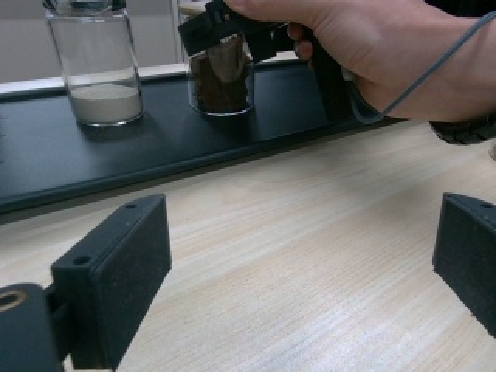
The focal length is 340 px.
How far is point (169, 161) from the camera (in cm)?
22.7
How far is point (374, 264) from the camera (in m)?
0.177
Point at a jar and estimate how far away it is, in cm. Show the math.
Location: (89, 22)
Opposite edges: (61, 66), (133, 53)
Apparent size = sqrt((133 - 61)^2 + (66 - 53)^2) = 73 px
True size: about 5.3 cm
Distance = focal length * true size / apparent size = 340 * 5.3 / 73 = 24.7 cm
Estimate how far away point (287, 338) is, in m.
0.140
